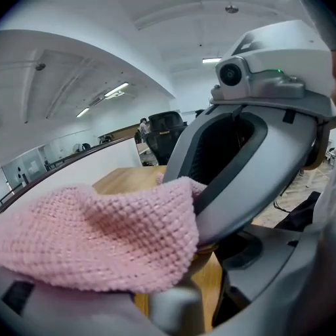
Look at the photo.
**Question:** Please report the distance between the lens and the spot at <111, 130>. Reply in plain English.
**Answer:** Maybe 5.037 m.

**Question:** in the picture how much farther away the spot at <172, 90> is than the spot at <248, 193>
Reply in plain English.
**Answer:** 3.287 m more distance.

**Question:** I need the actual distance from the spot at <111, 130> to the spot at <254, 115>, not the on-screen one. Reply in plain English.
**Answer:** Roughly 6.337 m in a straight line.

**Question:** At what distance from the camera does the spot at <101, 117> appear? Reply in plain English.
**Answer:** 4.704 m from the camera.

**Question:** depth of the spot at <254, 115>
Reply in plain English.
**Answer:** About 0.062 m.

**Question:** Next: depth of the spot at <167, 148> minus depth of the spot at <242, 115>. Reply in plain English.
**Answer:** About 1.003 m further away.

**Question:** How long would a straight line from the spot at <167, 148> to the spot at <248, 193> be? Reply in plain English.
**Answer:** Best guess: 1.060 m.

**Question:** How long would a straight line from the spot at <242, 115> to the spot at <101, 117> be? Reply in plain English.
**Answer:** 6.678 m or so.

